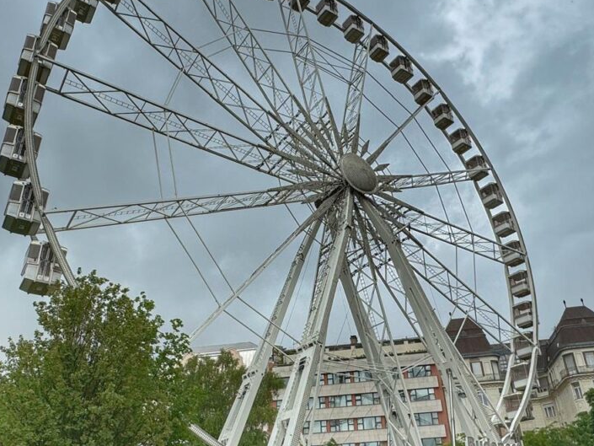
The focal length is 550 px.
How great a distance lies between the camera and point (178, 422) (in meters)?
18.0

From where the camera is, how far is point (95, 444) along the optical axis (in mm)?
12535

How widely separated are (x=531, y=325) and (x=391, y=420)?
10178mm

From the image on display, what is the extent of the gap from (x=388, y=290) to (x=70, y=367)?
13.7 meters

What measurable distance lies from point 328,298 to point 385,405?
5.68 metres

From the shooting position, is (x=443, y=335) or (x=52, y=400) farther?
(x=443, y=335)

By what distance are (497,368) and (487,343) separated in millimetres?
3303

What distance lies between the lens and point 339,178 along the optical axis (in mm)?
22163

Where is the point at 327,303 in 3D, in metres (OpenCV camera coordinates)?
(1.06, 2.80, 19.14)

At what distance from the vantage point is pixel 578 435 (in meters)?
40.2

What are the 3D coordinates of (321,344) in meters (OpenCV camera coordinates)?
(0.83, 4.12, 18.56)

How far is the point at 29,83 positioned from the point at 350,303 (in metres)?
13.8

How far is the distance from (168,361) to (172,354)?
1.01 feet

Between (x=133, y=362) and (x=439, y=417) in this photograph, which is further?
(x=439, y=417)

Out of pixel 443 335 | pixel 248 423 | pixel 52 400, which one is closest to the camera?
pixel 52 400

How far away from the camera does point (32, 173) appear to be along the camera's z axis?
17.4 m

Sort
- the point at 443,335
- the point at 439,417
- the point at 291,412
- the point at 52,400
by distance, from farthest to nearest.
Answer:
the point at 439,417 → the point at 443,335 → the point at 291,412 → the point at 52,400

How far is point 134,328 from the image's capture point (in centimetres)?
1443

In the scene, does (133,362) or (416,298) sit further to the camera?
(416,298)

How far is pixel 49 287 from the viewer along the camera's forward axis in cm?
1610

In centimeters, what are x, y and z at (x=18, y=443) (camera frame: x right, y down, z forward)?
(-624, 495, 1224)

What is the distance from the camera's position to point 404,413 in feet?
69.6

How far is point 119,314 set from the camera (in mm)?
14767
